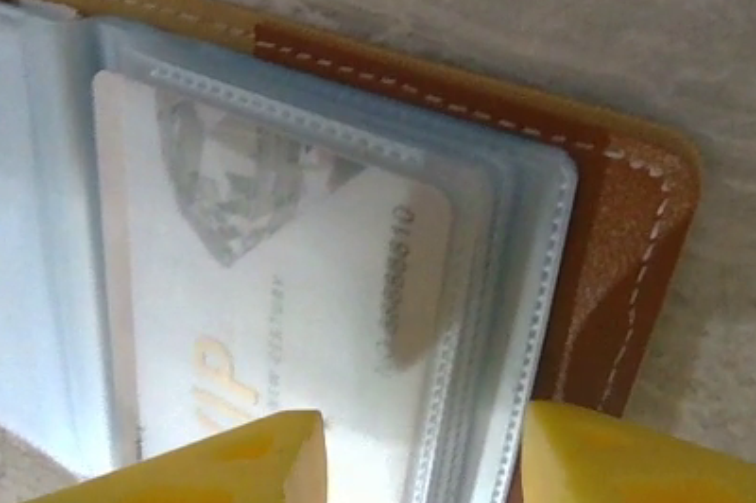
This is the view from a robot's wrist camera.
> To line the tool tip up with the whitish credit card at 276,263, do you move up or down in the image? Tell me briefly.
Looks like up.
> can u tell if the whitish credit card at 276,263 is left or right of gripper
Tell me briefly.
The answer is left.
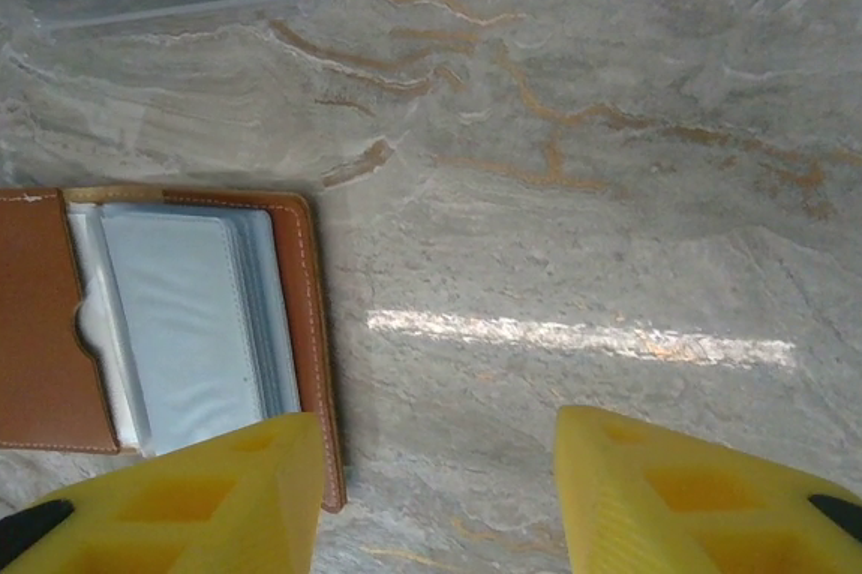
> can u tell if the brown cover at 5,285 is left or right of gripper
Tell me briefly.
The answer is left.
